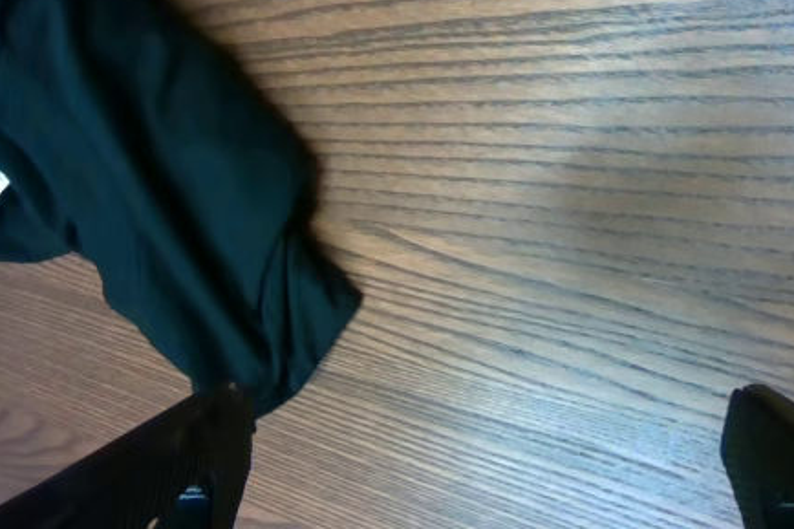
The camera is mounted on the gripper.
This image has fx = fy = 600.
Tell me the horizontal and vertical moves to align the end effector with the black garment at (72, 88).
Left 17.2 cm, up 1.1 cm.
